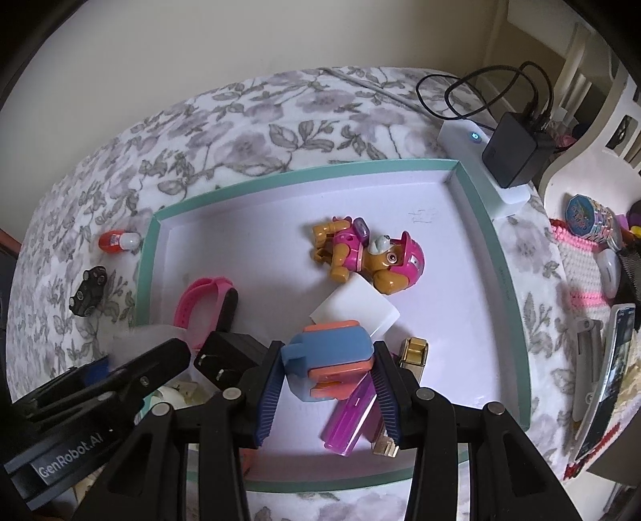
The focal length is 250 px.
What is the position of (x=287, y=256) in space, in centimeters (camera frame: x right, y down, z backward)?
(-2.9, -2.0, -19.2)

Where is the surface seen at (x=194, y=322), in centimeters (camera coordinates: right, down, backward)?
(-10.7, 3.3, -18.1)

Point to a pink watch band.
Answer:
[204, 309]

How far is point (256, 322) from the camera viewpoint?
0.18 meters

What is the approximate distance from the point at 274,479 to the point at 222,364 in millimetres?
107

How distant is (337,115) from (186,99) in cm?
31.3

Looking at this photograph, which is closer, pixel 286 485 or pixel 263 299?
pixel 286 485

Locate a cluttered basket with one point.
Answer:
[593,257]

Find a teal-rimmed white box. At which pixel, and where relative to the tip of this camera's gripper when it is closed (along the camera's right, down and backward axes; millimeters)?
(145, 257), offset (-162, -59, -48)

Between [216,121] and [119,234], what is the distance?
0.653ft

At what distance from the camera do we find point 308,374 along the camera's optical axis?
0.09 metres

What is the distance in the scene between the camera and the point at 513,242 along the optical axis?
0.599 ft

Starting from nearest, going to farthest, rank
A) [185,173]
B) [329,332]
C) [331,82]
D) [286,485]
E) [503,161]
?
[329,332], [286,485], [503,161], [185,173], [331,82]

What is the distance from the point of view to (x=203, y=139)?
254 millimetres

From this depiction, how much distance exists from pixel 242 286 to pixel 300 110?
0.23 m

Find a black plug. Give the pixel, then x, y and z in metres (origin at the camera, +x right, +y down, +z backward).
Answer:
(228, 357), at (-0.051, 0.040, -0.121)

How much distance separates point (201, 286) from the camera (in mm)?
175

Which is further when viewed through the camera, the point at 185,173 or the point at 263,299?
the point at 185,173

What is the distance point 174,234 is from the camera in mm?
209

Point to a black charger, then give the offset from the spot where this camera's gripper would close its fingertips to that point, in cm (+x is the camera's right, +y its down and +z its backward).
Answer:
(515,152), offset (15.2, -14.0, -0.4)

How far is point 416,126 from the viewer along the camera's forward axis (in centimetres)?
23.0

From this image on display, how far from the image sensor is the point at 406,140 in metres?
0.22

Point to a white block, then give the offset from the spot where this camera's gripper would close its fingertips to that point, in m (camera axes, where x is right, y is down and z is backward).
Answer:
(357, 313), offset (0.018, -0.018, -0.017)
